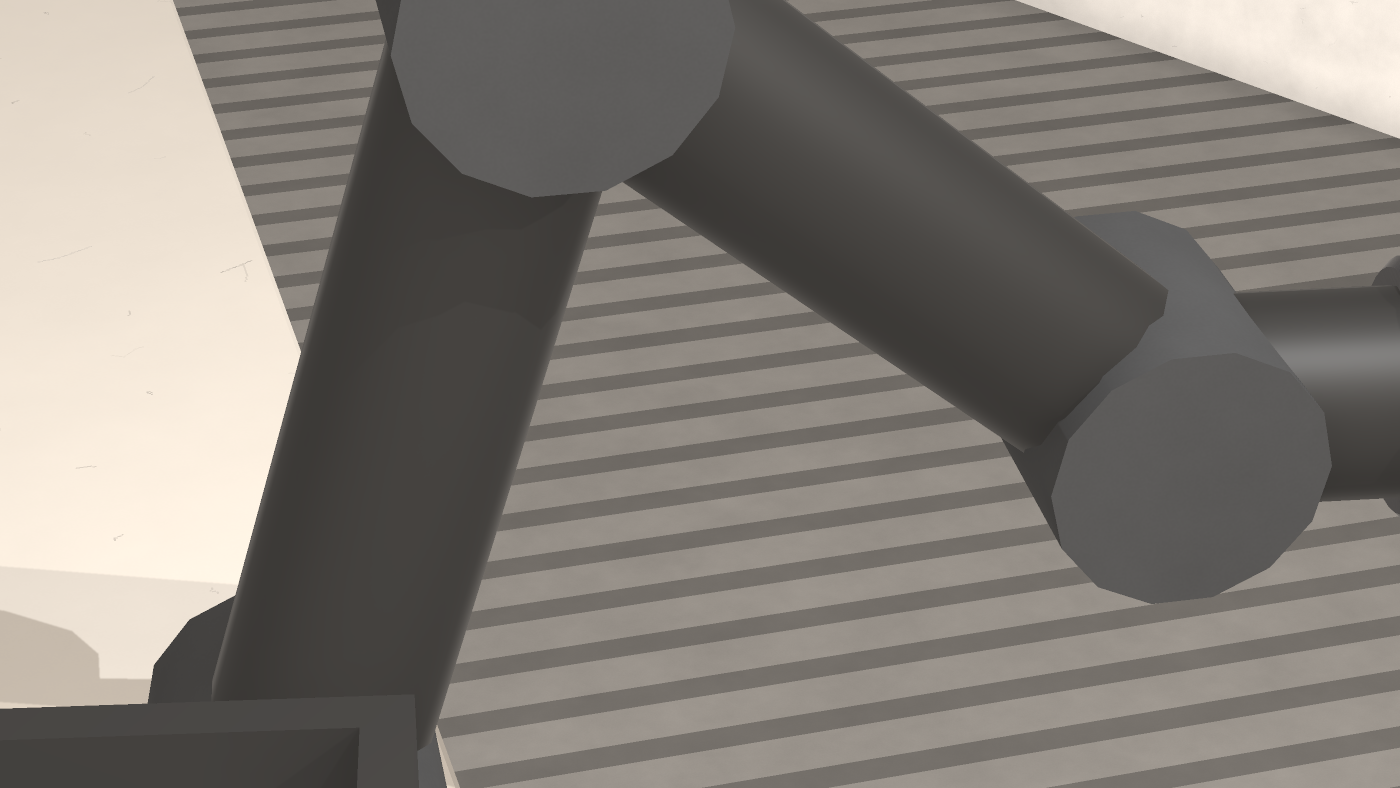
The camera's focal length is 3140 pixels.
Hey, which is nearer the camera, the point at 332,118 or the point at 165,698? Format: JSON
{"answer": "point at 165,698"}
Compute the depth of the point at 224,643 in camera coordinates. (Unit: cm) Format: JSON
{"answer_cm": 81.3}
How much distance lies between the point at 1205,285 and the point at 1234,543, point to point (cm)? Format: JSON
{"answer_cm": 7.0}
